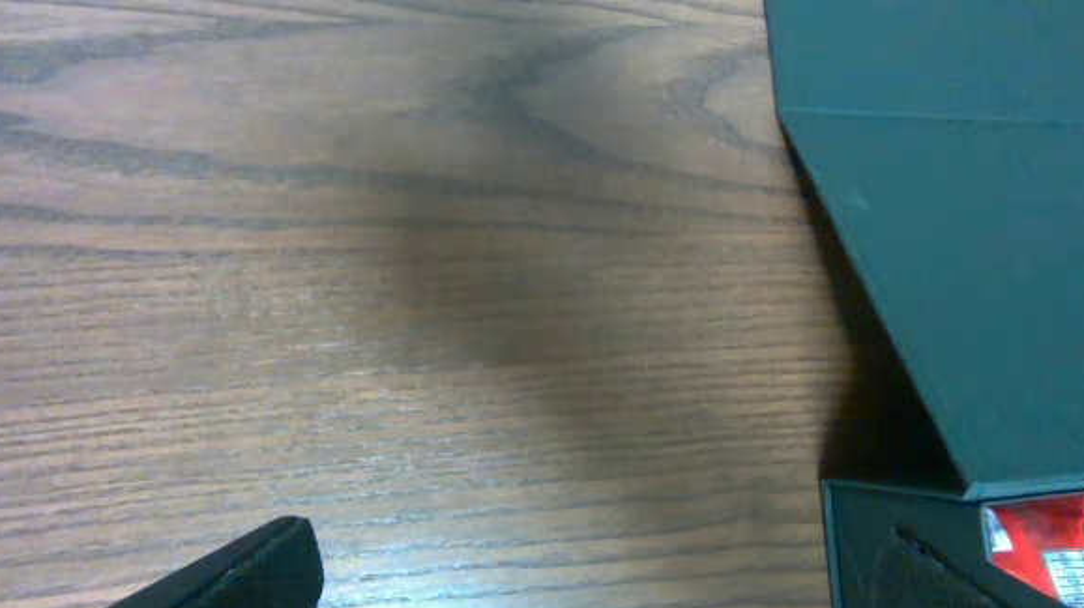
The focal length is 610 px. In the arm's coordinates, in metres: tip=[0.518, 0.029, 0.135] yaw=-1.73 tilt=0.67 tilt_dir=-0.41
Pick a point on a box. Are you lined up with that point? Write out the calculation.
Box: pixel (1002, 193)
Going straight down, the gripper lands at: (518, 492)
Gap right in the image ~ 0.214 m
Gap up in the image ~ 0.134 m
Image right, in the arm's axes = (cos(yaw), sin(yaw)) = (cos(-1.73), sin(-1.73)) = (-0.159, -0.987)
Image up, in the arm's axes = (-sin(yaw), cos(yaw)) = (0.987, -0.159)
Move = gap right * image right + gap up * image up = 0.214 * (-0.159, -0.987) + 0.134 * (0.987, -0.159) = (0.098, -0.233) m
Goal = tip + move = (0.518, 0.029) + (0.098, -0.233) = (0.616, -0.204) m
Distance to move = sqrt(0.098**2 + (-0.233)**2) = 0.253 m
Lined up (within 0.02 m)? 0.253 >= 0.02, so no
